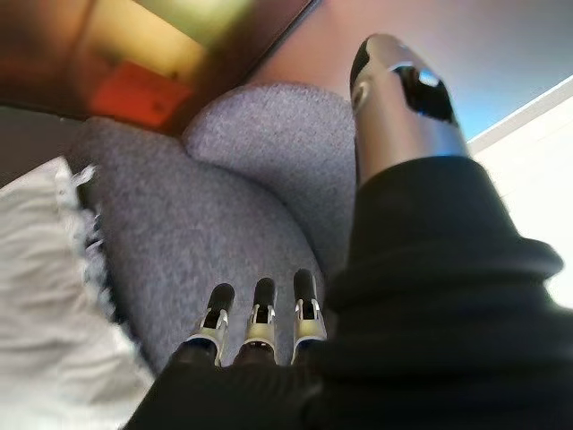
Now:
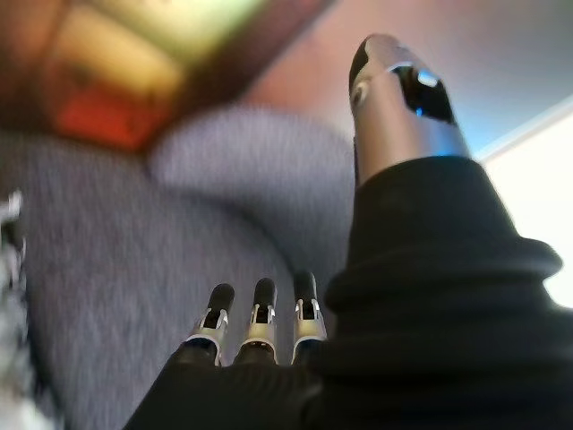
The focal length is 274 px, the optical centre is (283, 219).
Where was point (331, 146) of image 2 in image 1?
[347, 121]
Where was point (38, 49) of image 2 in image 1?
[74, 35]
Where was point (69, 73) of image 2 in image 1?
[101, 57]
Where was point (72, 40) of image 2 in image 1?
[104, 26]
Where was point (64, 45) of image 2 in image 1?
[97, 30]
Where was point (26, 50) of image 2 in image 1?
[63, 37]
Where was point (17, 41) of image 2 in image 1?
[55, 28]
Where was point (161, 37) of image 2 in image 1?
[184, 18]
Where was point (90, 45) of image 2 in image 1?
[120, 29]
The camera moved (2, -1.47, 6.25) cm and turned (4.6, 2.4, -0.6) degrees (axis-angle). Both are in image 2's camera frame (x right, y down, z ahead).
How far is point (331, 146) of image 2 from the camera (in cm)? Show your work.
Match in image 1: (347, 121)
Lens distortion: small
Corrected for the turn = (347, 121) rotated by (-4.6, -2.4, 0.6) degrees = (334, 146)
Disparity in x = 334 - 331 = 3 px, too small to triangulate
Depth ≈ 62.2 cm
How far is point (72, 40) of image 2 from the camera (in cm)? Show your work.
Match in image 1: (104, 26)
Lens distortion: small
Corrected for the turn = (104, 26) rotated by (-4.6, -2.4, 0.6) degrees = (99, 51)
Disparity in x = 99 - 72 = 27 px
Pixels from centre = 99 - 283 = -184 px
Depth = (focal length · move right - pixels from centre · move ahead) / disparity = (274 · 2 - (-184) · 6.25) / 27 = (548 - (-1150)) / 27 = 1698 / 27 = 62.9 cm
